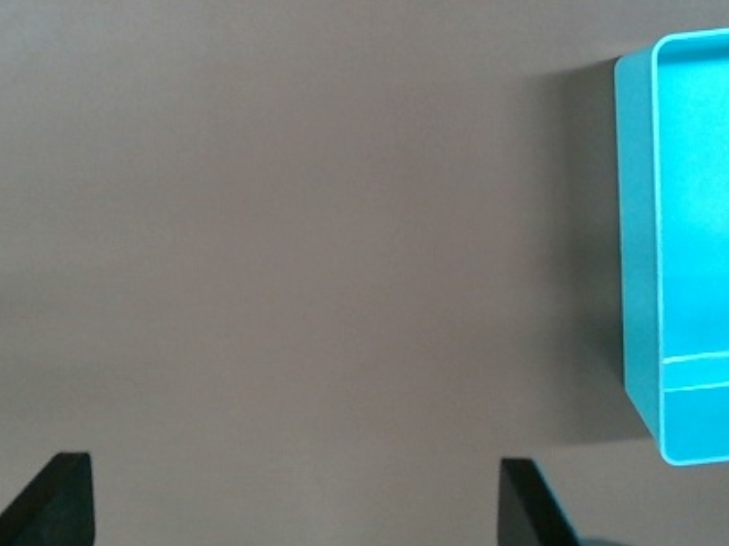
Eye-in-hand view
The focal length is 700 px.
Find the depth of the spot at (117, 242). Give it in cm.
59.9 cm
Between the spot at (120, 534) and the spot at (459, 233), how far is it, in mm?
431 mm
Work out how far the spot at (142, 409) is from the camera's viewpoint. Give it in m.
0.641 m
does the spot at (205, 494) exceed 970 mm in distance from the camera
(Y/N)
N
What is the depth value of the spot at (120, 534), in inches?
26.6 in
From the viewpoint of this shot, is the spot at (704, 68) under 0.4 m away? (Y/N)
N
